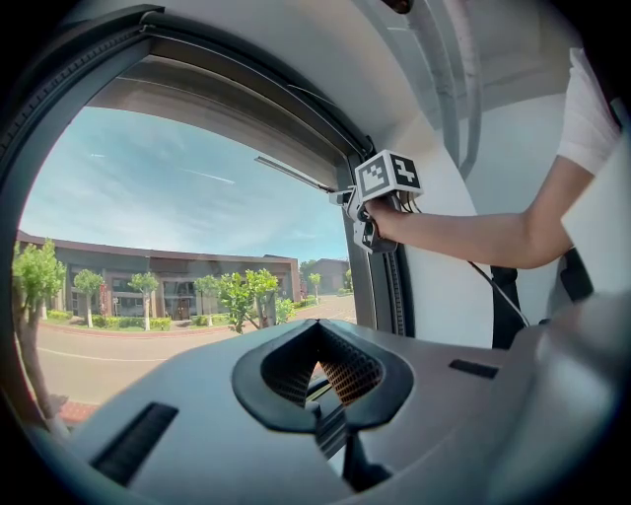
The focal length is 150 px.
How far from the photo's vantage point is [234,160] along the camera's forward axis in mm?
341

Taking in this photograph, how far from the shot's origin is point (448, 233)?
174mm

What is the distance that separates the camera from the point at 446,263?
1.219 feet

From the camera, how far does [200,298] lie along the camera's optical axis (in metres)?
0.267

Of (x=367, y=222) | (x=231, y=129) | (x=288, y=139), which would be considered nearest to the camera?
(x=367, y=222)

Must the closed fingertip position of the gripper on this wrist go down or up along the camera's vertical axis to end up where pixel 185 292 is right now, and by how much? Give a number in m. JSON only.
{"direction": "down", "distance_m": 0.043}

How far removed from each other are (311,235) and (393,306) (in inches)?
13.85

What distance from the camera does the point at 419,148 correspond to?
427mm

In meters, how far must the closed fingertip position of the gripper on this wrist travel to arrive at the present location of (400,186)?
0.187

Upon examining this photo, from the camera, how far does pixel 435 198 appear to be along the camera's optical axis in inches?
15.78

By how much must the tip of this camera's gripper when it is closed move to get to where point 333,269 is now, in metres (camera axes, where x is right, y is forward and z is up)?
(0.054, 0.424, -0.028)

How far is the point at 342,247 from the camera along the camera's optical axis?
58.2 centimetres

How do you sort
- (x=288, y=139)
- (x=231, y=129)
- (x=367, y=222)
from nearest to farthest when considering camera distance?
(x=367, y=222)
(x=231, y=129)
(x=288, y=139)

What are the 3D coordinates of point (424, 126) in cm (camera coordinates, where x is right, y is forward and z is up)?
(41.7, 40.2, 46.9)

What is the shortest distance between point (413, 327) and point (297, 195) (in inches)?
23.12

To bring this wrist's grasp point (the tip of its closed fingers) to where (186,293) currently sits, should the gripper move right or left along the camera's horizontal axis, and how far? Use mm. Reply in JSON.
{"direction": "left", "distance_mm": 285}

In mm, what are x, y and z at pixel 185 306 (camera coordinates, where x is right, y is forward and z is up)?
(-279, 243, -125)

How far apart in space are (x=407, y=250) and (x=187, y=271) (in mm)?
620

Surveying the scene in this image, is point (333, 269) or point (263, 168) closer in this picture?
point (263, 168)

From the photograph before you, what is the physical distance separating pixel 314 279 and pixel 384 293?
230mm

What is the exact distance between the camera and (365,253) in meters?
0.509

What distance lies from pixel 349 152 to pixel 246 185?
0.451m

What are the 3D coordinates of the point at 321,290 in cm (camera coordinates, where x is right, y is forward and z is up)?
(1.7, 48.6, -14.4)

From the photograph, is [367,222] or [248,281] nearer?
[367,222]

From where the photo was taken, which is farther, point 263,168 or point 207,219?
point 263,168

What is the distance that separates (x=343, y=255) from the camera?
575 mm

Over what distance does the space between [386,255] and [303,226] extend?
28.7cm
